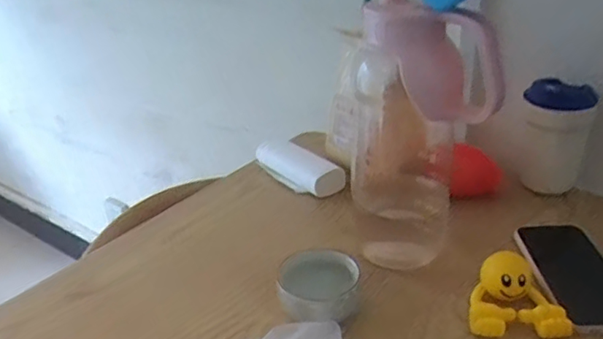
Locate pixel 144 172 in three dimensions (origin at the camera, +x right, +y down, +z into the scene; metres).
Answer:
(-0.390, 0.006, 1.379)

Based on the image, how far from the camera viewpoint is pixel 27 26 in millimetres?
1412

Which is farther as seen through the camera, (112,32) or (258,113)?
(112,32)

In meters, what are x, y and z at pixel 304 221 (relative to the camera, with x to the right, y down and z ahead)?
(0.004, 0.067, 0.709)

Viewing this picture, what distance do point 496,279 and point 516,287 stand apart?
19mm

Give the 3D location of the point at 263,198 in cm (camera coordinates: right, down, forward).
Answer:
(-5.3, 4.0, 77.2)

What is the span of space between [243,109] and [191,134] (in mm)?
168

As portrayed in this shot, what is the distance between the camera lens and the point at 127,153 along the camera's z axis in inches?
55.28

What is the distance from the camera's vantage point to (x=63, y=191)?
1677 mm

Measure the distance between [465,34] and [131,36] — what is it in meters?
0.911

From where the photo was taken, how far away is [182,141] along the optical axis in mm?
1267

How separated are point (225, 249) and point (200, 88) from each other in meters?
0.590

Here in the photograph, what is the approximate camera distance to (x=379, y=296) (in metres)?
0.570

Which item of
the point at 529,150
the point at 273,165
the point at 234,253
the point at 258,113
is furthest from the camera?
the point at 258,113

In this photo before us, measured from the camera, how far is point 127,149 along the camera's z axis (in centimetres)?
139.8

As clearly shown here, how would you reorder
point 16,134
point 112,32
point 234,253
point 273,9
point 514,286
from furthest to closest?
point 16,134, point 112,32, point 273,9, point 234,253, point 514,286

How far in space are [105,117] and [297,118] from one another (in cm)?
59.3

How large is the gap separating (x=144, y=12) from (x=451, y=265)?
0.871 metres

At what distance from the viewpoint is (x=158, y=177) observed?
1.348 metres

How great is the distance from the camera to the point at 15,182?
1918 mm

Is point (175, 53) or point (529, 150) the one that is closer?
point (529, 150)

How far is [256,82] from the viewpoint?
43.09 inches

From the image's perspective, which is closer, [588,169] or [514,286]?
[514,286]
